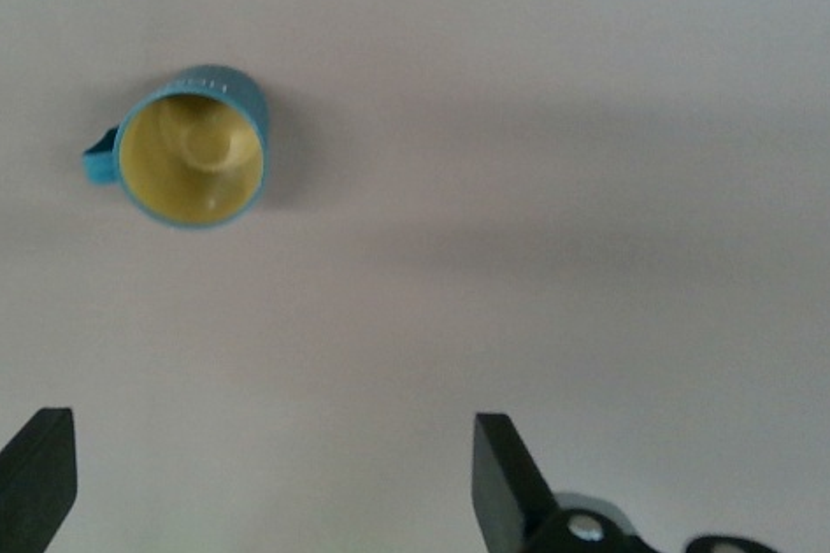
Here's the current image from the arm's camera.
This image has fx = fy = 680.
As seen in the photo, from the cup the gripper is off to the right.
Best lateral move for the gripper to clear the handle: right.
